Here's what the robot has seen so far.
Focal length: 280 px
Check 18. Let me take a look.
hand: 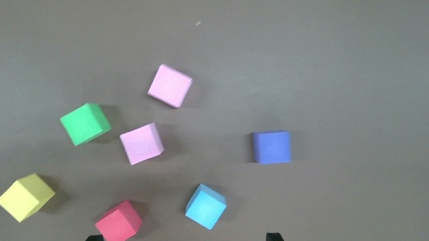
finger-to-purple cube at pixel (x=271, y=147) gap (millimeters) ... 395
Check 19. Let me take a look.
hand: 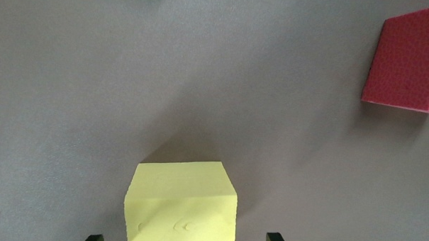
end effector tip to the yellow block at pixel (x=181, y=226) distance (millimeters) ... 18
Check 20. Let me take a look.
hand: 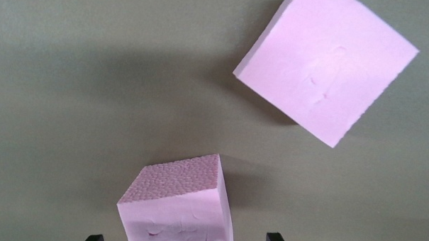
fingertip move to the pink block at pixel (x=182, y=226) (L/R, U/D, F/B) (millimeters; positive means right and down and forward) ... -2, -9, -4
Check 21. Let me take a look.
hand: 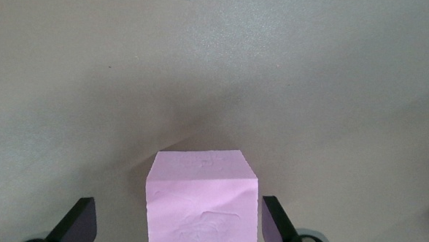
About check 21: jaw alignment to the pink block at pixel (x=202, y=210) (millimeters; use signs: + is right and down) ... 14, 3
